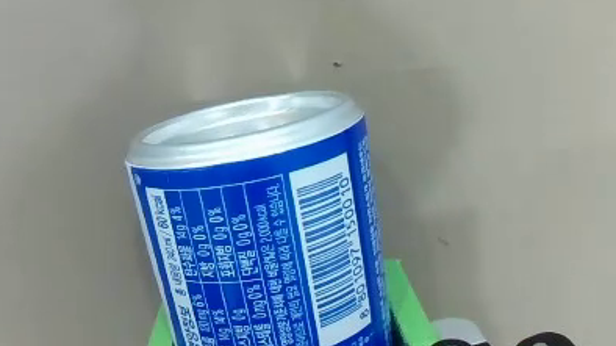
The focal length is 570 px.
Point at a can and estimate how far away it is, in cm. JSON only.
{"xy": [255, 190], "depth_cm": 9.8}
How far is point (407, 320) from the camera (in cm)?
11.9
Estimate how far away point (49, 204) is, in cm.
14.5
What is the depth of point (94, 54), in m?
0.141
